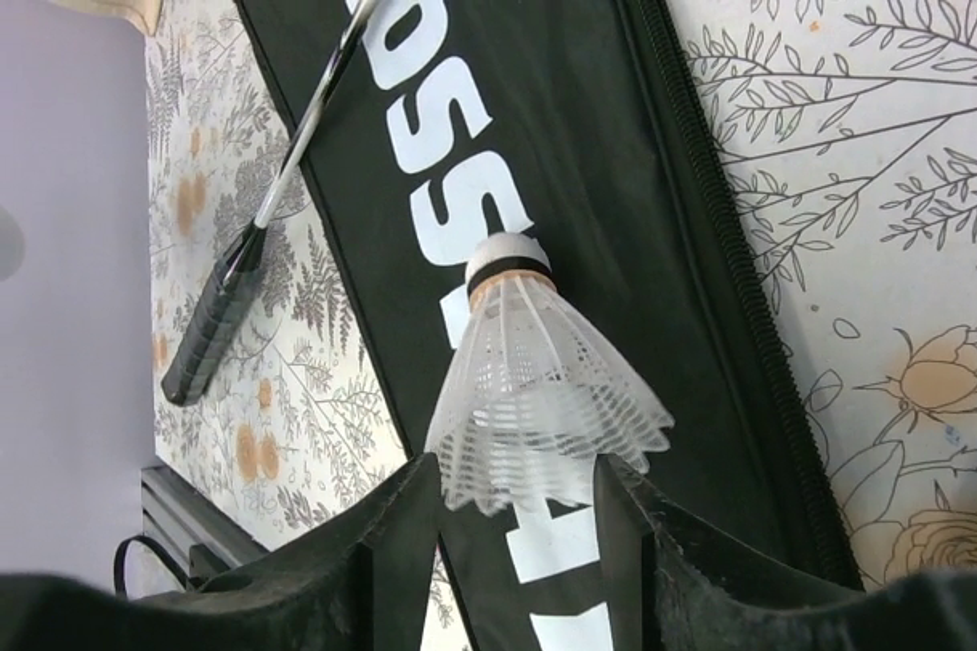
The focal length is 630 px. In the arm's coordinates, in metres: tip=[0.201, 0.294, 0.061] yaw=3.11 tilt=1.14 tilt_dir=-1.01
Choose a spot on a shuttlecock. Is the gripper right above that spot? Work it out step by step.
Shuttlecock: pixel (539, 393)
Spot straight below the gripper: (593, 463)
Offset right in the image ≈ -0.003 m
Offset up in the image ≈ 0.019 m
Image right, in the arm's axes = (cos(yaw), sin(yaw)) = (cos(3.11), sin(3.11)) = (-1.000, 0.032)
Image up, in the arm's axes = (-sin(yaw), cos(yaw)) = (-0.032, -1.000)
Move = offset right × image right + offset up × image up = -0.003 × (-1.000, 0.032) + 0.019 × (-0.032, -1.000) = (0.002, -0.019) m
New position = tip + move = (0.201, 0.294) + (0.002, -0.019) = (0.203, 0.275) m
Distance to move = √(0.002² + (-0.019)²) = 0.019 m
Lined up (within 0.02 m)? 0.019 < 0.02, so yes
